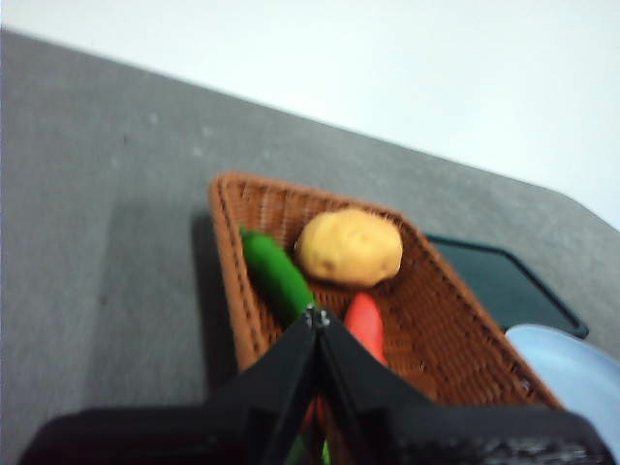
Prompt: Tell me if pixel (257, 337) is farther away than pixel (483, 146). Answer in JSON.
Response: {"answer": false}

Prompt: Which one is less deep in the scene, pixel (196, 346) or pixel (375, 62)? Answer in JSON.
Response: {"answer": "pixel (196, 346)"}

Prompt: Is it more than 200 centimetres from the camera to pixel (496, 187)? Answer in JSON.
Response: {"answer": false}

